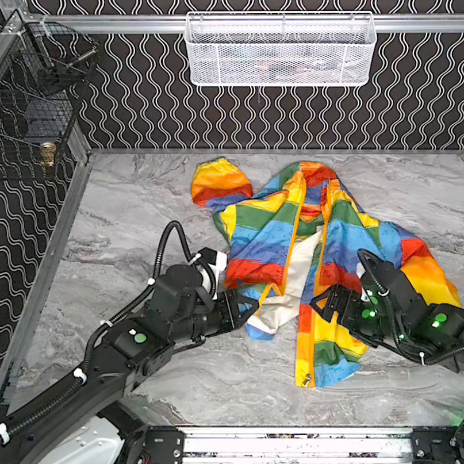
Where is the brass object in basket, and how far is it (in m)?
(48, 146), 0.827 m
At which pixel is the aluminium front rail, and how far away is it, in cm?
(248, 457), 76.3 cm
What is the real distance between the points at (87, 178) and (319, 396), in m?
0.811
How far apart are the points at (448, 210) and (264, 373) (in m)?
0.620
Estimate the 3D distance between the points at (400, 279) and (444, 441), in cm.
36.8
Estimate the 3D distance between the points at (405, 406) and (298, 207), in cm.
47.0
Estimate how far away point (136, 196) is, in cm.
112.9
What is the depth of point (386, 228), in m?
1.021
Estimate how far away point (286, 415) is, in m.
0.798
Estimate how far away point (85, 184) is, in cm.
115.8
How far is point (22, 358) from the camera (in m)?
0.878
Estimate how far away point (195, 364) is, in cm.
85.6
